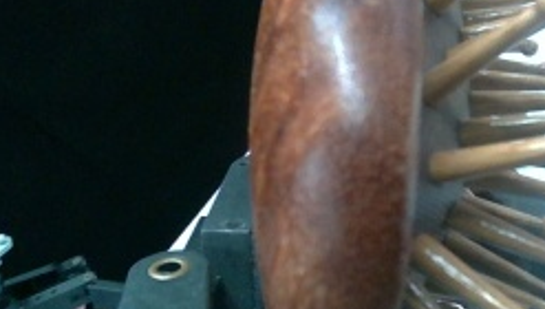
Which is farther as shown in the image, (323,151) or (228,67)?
(228,67)

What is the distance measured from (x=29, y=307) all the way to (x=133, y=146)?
0.933 metres

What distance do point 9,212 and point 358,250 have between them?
4.116ft

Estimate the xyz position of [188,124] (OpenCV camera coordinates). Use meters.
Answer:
(-0.218, -0.079, 1.308)

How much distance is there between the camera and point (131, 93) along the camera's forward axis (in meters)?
1.216

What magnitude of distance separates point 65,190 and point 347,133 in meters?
1.254

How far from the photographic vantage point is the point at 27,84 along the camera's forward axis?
3.611ft

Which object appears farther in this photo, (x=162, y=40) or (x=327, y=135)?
(x=162, y=40)

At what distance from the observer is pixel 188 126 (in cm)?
130.9

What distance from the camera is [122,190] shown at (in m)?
1.266

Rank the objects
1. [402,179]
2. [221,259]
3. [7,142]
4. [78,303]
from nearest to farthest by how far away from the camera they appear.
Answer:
[402,179] → [221,259] → [78,303] → [7,142]

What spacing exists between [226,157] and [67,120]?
0.416m

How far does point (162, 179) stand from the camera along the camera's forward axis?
4.293ft

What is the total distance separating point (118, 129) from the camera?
1.223m

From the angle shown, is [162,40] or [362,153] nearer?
[362,153]

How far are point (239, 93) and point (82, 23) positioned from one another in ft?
1.390

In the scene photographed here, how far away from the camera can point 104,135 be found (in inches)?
47.73

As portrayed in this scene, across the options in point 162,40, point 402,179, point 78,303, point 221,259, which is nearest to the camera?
point 402,179

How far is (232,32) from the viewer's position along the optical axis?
51.20 inches

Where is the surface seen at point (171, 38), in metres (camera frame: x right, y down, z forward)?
(-0.247, -0.287, 1.226)

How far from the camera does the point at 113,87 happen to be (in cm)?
119.2

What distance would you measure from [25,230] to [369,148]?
1275mm

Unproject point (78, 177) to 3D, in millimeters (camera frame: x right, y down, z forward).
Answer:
(-464, 56, 1207)
